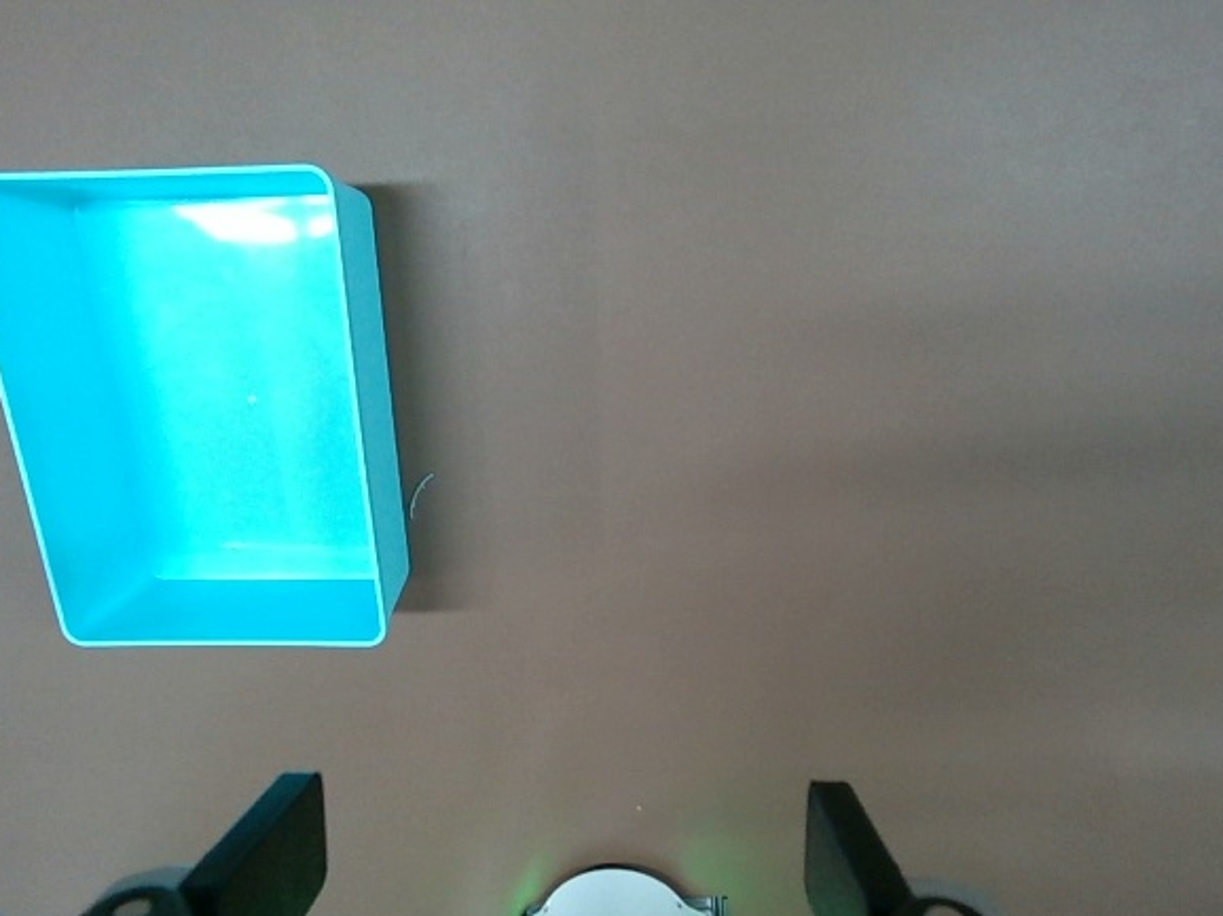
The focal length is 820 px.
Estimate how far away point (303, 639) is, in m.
0.597
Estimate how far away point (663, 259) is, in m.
0.597
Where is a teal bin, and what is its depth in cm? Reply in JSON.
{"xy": [185, 333], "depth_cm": 62.4}
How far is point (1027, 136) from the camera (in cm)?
56.4
